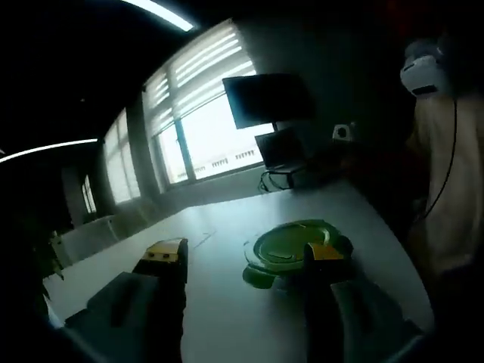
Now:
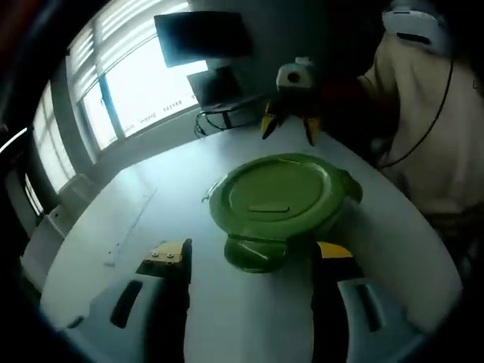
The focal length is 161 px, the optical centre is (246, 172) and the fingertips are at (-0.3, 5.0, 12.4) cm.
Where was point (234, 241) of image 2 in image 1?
[251, 268]
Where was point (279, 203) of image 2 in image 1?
[288, 253]
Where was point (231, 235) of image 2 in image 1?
[251, 265]
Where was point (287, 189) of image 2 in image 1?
[299, 245]
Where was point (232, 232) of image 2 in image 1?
[252, 263]
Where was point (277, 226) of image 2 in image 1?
[281, 265]
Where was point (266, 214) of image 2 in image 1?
[277, 258]
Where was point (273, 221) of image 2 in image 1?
[280, 263]
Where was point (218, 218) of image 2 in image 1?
[247, 255]
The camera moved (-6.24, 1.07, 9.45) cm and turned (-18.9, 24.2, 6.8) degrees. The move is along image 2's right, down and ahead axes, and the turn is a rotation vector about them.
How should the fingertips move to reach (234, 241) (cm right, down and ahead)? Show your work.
Match in image 1: (251, 268)
Lens distortion: too large to triangulate
Depth by eye ≈ 13.1 cm
Right of the camera ≈ -1.1 cm
Down from the camera ≈ 6.0 cm
From the fingertips = (right, down, depth) - fingertips = (-1.1, 6.0, 13.1) - (-0.3, 5.0, 12.4) = (-0.8, 1.0, 0.7) cm
Would the fingertips close on that exact spot? maybe
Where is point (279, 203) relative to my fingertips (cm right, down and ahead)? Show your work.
Match in image 1: (288, 253)
Lens distortion: too large to triangulate
Depth by eye ≈ 16.7 cm
Right of the camera = (x - centre x) * depth / focal length = (279 - 246) * 16.7 / 161 = 3.4 cm
Down from the camera = (y - centre y) * depth / focal length = (203 - 172) * 16.7 / 161 = 3.2 cm
From the fingertips = (right, down, depth) - fingertips = (3.4, 3.2, 16.7) - (-0.3, 5.0, 12.4) = (3.7, -1.8, 4.3) cm
Would the fingertips close on that exact spot? no
